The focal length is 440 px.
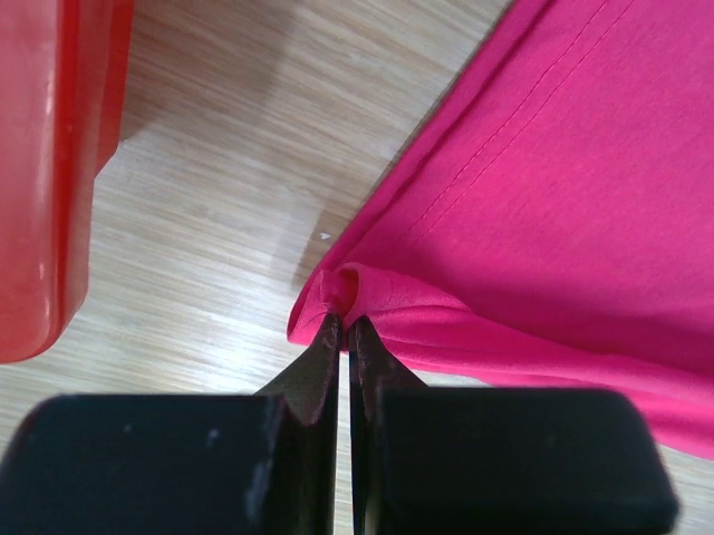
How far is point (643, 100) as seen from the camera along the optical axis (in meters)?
0.141

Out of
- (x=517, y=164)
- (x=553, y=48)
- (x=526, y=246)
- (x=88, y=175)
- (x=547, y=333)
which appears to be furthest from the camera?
(x=547, y=333)

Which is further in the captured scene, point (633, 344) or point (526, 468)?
point (633, 344)

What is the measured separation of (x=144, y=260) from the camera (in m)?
0.173

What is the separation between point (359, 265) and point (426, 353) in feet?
0.168

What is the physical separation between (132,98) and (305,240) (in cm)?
7.4

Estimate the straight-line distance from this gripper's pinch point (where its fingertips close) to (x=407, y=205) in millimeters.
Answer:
48

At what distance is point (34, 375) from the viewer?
0.691ft

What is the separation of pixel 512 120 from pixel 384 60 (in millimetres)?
46

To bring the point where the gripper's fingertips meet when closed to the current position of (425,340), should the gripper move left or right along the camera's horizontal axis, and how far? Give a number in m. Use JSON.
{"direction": "right", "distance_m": 0.032}

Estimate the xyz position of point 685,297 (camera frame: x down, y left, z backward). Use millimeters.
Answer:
(12, -146, -193)

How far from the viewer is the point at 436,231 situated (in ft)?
0.545

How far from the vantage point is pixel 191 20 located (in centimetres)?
12.4

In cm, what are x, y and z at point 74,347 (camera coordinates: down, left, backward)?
(3.6, 13.1, -20.0)

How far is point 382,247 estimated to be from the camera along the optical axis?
169mm

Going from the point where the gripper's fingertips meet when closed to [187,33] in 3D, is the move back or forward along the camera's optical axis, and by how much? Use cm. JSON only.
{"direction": "back", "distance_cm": 2.4}

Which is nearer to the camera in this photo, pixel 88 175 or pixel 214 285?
pixel 88 175

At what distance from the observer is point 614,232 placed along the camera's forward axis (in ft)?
0.561

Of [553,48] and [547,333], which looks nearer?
[553,48]

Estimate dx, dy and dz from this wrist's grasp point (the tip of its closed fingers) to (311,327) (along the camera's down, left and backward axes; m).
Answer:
(0.006, 0.016, -0.035)

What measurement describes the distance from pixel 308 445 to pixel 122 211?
0.145 m

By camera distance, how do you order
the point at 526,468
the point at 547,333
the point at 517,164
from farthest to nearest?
the point at 547,333, the point at 517,164, the point at 526,468

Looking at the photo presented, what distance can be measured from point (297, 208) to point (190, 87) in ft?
0.172

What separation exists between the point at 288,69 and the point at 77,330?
0.150 meters

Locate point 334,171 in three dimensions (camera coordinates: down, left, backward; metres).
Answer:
(-0.035, 0.008, -0.153)

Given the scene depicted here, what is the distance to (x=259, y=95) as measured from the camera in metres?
0.137

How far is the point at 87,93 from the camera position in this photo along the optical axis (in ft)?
0.222
